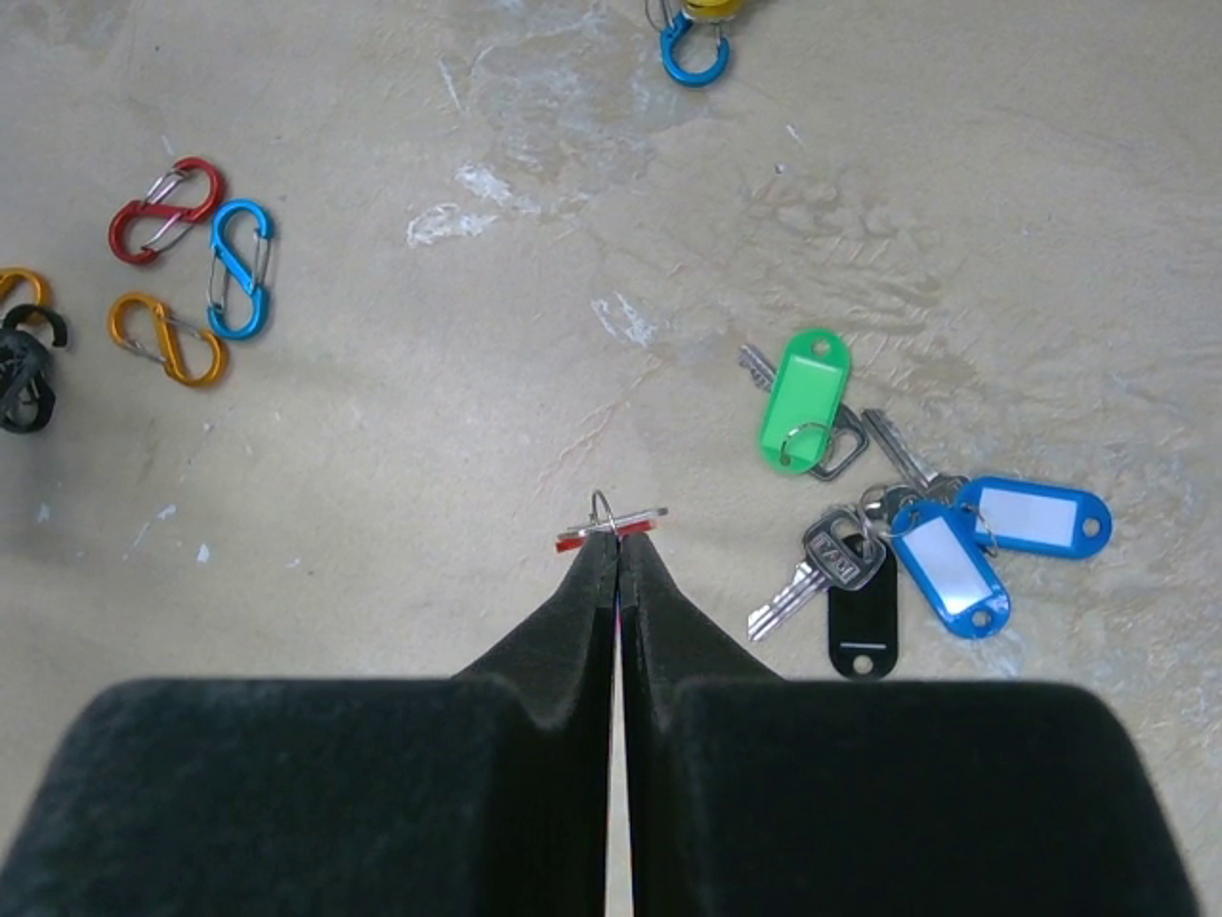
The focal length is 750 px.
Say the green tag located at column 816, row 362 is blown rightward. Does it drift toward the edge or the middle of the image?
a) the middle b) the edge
b
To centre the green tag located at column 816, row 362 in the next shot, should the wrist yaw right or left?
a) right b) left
a
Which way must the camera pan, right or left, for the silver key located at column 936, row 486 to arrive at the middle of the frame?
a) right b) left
a
